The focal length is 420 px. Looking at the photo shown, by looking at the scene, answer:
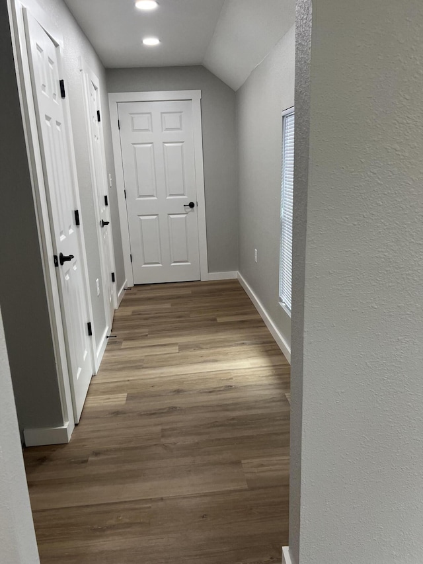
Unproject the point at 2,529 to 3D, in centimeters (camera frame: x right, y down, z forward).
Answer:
(-49, 58, 99)

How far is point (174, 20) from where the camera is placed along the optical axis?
309 cm

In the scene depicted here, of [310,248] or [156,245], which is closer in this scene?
[310,248]

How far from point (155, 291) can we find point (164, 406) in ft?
7.87

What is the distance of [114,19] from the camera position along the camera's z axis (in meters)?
3.01

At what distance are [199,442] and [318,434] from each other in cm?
113

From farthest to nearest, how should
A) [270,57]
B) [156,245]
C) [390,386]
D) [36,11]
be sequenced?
1. [156,245]
2. [270,57]
3. [36,11]
4. [390,386]

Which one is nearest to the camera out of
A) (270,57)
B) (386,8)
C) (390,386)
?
(386,8)

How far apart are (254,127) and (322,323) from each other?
119 inches

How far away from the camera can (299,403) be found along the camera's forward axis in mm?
1167

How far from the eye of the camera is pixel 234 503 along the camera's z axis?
69.9 inches

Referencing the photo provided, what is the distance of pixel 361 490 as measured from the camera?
1.23m

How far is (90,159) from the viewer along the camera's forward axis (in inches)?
126

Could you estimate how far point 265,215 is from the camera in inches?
139

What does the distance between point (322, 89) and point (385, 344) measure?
0.66m

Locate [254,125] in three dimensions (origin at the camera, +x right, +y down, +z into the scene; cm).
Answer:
(38, -139, 376)

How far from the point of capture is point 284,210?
3023mm

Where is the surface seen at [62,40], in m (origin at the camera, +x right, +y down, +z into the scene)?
(-0.86, -1.40, 2.46)

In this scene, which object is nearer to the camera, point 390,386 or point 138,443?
point 390,386

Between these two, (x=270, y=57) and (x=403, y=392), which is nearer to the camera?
(x=403, y=392)

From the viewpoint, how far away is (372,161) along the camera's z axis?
1.01m

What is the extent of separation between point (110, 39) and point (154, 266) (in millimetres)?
2398

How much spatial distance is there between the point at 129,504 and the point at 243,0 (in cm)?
280
